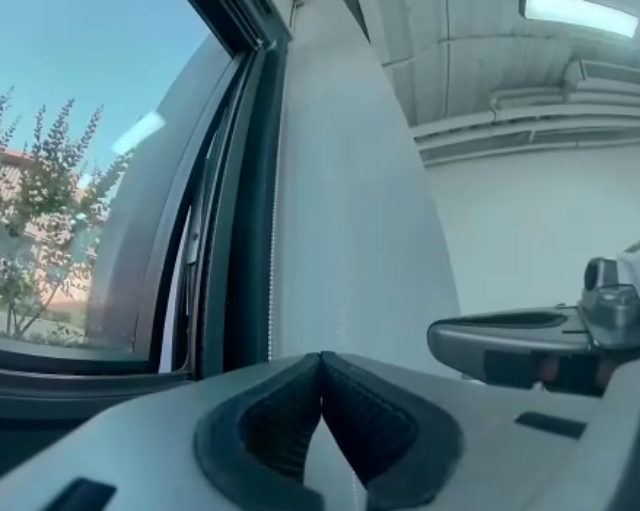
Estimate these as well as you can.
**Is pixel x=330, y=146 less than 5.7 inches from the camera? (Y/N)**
N

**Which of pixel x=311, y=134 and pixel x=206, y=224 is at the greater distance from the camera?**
Pixel x=311, y=134

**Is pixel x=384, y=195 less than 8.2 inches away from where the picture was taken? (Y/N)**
N

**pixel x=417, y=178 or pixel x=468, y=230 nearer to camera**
Pixel x=417, y=178

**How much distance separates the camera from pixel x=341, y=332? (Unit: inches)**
Roughly 9.6 inches

